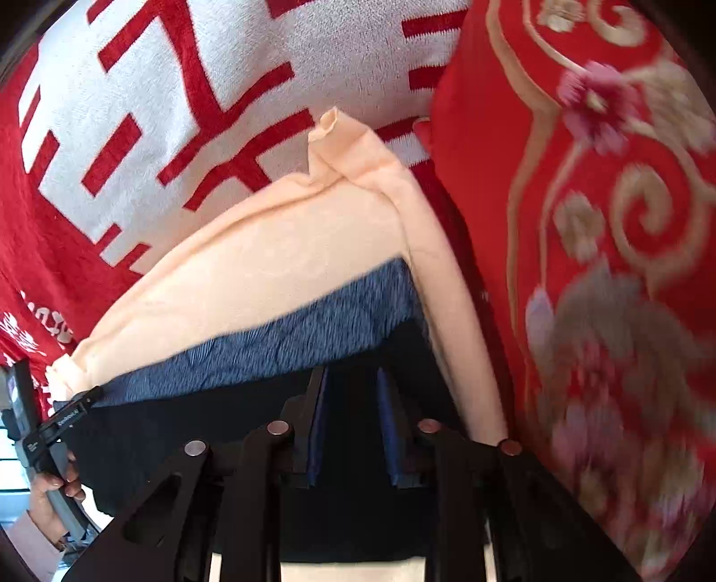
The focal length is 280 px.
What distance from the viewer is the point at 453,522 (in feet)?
0.132

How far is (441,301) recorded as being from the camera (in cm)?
12.3

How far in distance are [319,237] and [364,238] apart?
2.9 cm

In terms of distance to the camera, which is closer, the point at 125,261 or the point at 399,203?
the point at 399,203

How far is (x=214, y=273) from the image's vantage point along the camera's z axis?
187mm

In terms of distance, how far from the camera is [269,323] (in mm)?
149

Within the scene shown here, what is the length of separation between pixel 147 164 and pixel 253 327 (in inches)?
5.23

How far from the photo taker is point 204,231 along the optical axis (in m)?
0.195

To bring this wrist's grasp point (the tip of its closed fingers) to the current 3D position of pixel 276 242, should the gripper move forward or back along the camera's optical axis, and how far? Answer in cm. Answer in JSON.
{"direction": "forward", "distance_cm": 4.4}

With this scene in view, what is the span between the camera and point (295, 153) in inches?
6.24

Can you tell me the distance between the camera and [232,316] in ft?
0.558

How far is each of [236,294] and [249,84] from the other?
0.132 metres

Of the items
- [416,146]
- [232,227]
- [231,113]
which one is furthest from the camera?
[232,227]

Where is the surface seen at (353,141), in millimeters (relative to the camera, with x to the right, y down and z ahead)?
(1, -98, 147)

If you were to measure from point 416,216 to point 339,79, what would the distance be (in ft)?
0.295

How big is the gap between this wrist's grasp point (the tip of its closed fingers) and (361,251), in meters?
0.069

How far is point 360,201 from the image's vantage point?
0.161 metres

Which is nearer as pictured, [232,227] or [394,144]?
[394,144]

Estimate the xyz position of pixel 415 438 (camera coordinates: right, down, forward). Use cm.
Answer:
(1.8, 3.9, 7.1)

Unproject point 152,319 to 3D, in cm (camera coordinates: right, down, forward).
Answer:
(-18.5, 1.5, 20.7)

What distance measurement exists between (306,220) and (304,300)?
0.176 feet

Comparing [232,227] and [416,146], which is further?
[232,227]

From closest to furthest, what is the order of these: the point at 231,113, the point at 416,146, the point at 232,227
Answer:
1. the point at 231,113
2. the point at 416,146
3. the point at 232,227

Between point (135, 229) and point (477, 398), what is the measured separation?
0.262 meters

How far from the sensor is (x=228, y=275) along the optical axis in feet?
0.594

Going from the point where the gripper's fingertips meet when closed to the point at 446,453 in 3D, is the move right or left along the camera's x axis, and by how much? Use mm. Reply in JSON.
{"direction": "right", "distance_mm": 24}

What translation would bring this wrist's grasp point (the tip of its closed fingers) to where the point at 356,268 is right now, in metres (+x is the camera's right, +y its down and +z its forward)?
(0.002, -0.055, 0.021)
